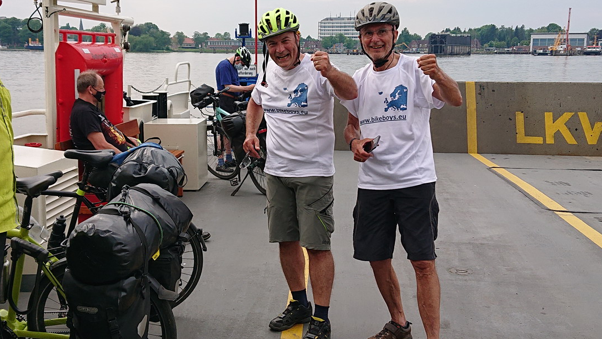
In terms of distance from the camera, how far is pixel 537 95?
11.5 metres

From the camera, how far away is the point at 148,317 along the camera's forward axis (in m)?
3.10

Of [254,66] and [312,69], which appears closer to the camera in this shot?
[312,69]

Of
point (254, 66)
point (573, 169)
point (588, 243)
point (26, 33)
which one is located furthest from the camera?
point (254, 66)

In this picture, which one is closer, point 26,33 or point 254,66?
point 26,33

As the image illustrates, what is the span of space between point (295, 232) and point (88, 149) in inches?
96.2

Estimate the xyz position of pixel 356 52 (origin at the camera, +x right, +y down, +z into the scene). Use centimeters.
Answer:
(58, -124, 726)

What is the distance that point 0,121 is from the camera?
99.9 inches

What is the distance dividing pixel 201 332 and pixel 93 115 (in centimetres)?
240

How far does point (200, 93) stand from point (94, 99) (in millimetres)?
3647

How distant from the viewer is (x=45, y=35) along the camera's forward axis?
658 centimetres

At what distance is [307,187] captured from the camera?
3925mm

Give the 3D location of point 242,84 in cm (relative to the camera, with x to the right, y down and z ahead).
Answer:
(-109, -158, 1257)

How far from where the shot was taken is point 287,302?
467 centimetres

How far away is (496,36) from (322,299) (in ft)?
78.9

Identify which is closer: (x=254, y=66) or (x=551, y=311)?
(x=551, y=311)

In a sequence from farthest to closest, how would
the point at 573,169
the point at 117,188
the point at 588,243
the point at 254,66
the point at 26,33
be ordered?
the point at 254,66, the point at 573,169, the point at 26,33, the point at 588,243, the point at 117,188

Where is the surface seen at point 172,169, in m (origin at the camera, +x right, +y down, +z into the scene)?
(-0.72, 0.00, 3.79)

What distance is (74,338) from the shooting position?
9.70ft

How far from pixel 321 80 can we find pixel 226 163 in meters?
4.80

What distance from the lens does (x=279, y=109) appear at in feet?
13.2

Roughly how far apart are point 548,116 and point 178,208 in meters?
9.46

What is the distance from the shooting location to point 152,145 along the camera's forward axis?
405 centimetres
